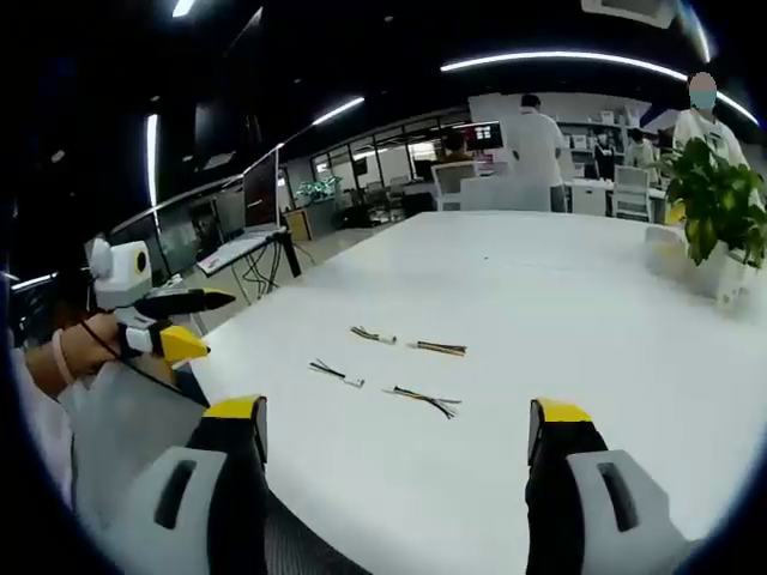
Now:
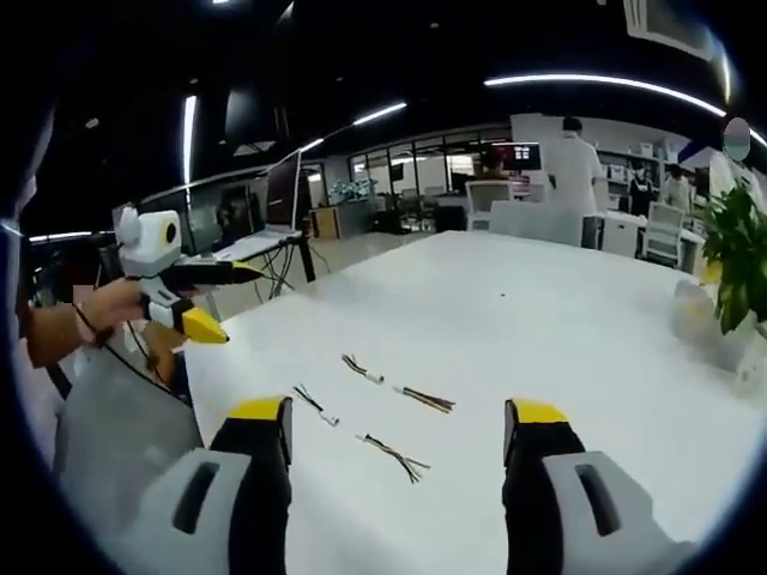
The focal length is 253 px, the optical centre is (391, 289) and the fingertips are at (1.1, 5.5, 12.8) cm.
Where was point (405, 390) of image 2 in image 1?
[419, 344]
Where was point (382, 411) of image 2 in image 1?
[402, 365]
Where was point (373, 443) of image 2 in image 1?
[402, 394]
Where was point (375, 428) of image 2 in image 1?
[400, 380]
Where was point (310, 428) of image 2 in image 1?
[337, 392]
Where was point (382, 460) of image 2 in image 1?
[415, 405]
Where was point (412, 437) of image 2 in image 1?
[436, 381]
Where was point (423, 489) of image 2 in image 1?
[460, 422]
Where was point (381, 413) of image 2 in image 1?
[402, 367]
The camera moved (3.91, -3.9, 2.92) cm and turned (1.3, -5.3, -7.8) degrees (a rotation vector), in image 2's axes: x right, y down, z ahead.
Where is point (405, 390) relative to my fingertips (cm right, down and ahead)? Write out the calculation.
In image 1: (419, 344)
Lens distortion: too large to triangulate
Depth by eye ≈ 30.4 cm
Right of the camera ≈ 1.7 cm
Down from the camera ≈ 12.8 cm
From the fingertips = (right, down, depth) - fingertips = (1.7, 12.8, 30.4) - (1.1, 5.5, 12.8) = (0.6, 7.3, 17.6) cm
Is that point where the fingertips would close? no
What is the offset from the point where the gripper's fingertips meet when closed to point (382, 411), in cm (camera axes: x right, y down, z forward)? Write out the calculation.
In image 1: (402, 365)
Lens distortion: too large to triangulate
Depth by eye ≈ 27.5 cm
Right of the camera ≈ -1.1 cm
Down from the camera ≈ 14.4 cm
From the fingertips = (right, down, depth) - fingertips = (-1.1, 14.4, 27.5) - (1.1, 5.5, 12.8) = (-2.2, 8.9, 14.7) cm
Is that point where the fingertips would close? no
